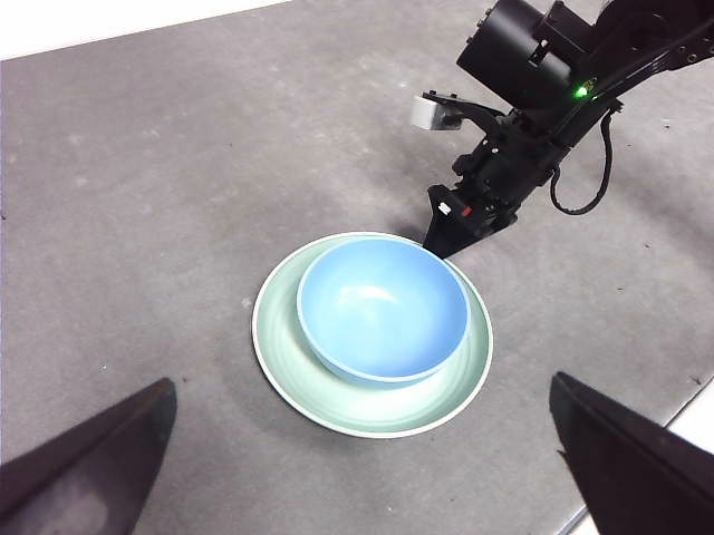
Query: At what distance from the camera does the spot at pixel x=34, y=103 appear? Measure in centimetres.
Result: The spot at pixel x=34, y=103 sits about 58.9cm away.
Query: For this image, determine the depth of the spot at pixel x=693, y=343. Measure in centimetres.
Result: Somewhere near 47.3cm.
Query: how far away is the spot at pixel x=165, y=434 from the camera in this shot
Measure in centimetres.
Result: Maybe 11.7cm.
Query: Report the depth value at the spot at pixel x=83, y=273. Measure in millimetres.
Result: 449mm or so.
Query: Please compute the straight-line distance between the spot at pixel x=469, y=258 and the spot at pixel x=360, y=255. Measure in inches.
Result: About 4.9in, straight-line.
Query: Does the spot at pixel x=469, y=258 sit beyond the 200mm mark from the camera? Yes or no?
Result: Yes
